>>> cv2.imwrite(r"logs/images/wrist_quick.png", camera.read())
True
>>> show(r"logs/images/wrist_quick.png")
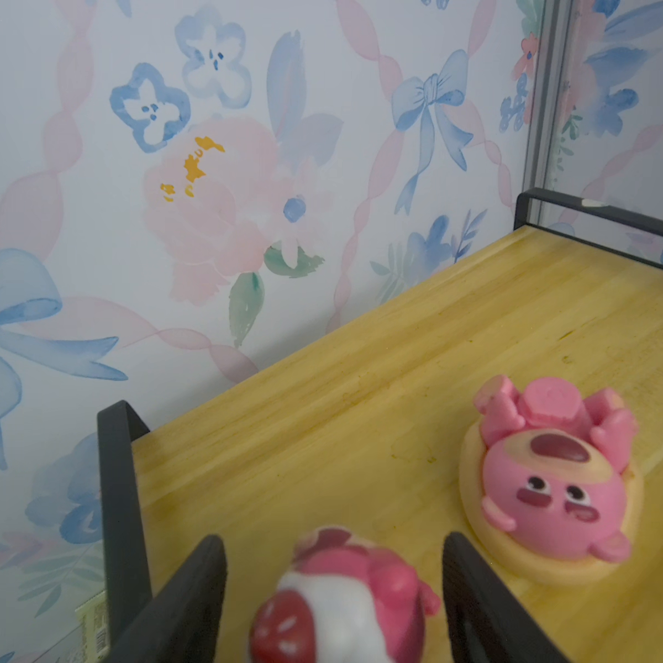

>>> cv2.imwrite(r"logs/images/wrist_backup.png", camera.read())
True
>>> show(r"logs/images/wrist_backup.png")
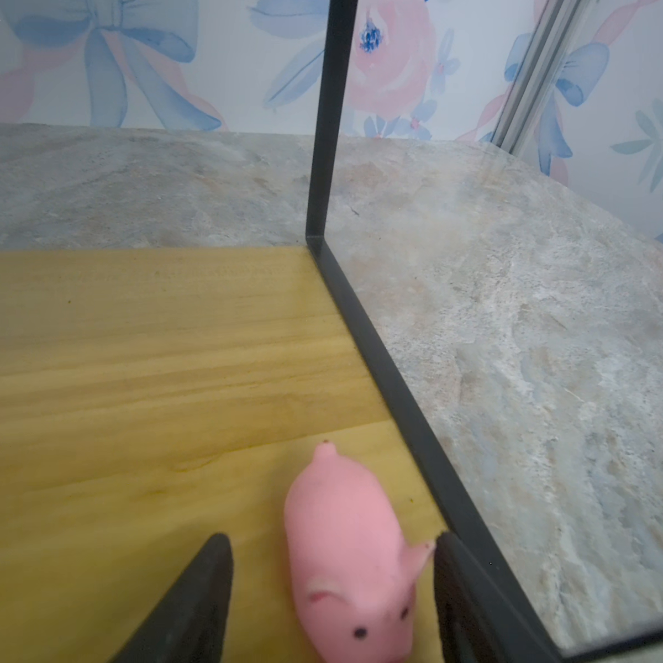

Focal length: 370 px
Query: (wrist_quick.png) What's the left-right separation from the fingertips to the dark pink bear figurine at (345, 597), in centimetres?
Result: Right by 0.3 cm.
